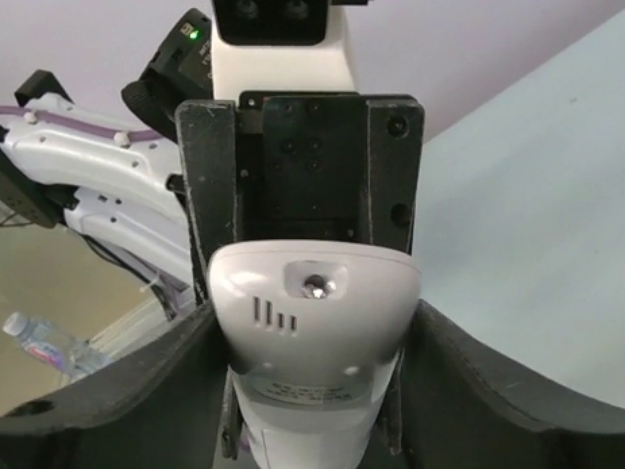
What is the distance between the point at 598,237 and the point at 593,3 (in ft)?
1.350

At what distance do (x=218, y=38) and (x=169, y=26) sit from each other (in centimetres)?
54.1

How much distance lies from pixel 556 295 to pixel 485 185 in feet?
0.634

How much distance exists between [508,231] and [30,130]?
484 millimetres

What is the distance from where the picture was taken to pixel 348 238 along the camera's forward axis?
22.1 cm

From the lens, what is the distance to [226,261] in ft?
0.374

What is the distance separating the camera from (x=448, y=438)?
0.098 meters

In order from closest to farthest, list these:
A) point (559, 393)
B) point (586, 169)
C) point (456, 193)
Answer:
point (559, 393) → point (586, 169) → point (456, 193)

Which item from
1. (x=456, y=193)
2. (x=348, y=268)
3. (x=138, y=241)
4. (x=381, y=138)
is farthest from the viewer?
(x=456, y=193)

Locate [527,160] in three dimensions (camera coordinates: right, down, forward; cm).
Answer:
(26.2, -9.0, 64.0)

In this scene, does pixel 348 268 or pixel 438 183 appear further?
pixel 438 183

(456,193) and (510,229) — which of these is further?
(456,193)

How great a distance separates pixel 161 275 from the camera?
0.567m

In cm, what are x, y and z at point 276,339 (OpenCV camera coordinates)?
(-0.8, 2.4, 11.8)

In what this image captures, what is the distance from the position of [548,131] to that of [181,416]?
2.149 feet

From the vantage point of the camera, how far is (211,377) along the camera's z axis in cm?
12.2

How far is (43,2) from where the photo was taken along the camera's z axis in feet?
2.143

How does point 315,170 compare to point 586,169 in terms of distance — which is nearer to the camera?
point 315,170

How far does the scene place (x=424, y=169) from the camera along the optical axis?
29.38 inches

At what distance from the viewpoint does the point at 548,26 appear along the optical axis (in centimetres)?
74.8

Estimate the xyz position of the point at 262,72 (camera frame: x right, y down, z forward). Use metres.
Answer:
(-0.020, -0.064, 0.212)

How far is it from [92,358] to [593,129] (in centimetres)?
78.5

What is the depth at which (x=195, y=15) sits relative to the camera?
0.934ft
